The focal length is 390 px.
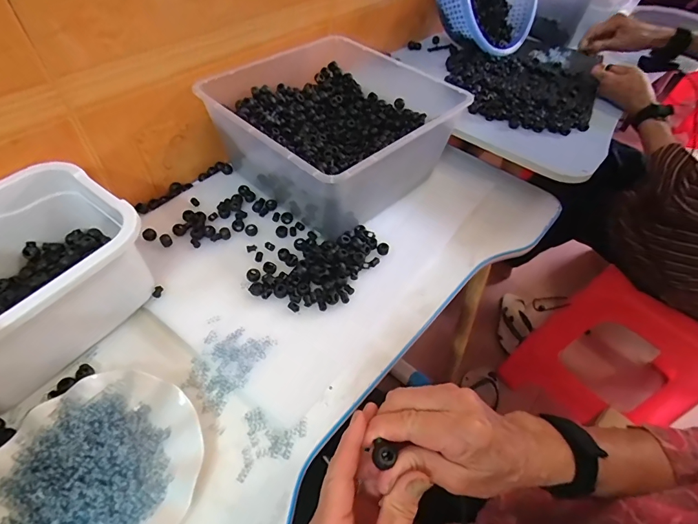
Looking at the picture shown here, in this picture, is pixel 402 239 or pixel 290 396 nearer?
pixel 290 396

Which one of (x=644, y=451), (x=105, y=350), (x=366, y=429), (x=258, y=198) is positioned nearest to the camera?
(x=366, y=429)

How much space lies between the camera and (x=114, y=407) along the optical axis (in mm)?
395

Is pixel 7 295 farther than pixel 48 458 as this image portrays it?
Yes

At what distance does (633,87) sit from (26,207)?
0.984 m

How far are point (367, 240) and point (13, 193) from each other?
422mm

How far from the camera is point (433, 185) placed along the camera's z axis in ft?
2.184

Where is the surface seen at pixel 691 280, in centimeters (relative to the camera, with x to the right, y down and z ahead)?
(58.2, 3.1, 66.3)

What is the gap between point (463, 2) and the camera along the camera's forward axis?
0.777m

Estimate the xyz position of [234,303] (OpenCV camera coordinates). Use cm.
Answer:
(-14.2, 5.1, 48.8)

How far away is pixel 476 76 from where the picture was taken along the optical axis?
0.768 m

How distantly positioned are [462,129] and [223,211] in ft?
1.378

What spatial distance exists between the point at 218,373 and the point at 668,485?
1.372ft

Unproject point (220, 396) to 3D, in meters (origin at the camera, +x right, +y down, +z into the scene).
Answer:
(-0.139, 0.145, 0.424)

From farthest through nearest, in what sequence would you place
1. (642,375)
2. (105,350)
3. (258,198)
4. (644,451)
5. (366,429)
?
(642,375), (258,198), (105,350), (644,451), (366,429)

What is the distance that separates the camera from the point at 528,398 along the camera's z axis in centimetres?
103.5

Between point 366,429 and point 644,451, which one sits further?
point 644,451

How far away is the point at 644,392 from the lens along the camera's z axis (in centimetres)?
108.2

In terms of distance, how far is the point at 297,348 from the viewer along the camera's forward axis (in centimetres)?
45.8

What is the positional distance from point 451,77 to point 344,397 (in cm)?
66.2

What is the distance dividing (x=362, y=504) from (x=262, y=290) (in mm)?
274

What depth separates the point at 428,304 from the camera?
52.1 cm

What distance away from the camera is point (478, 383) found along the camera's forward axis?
1.118 metres
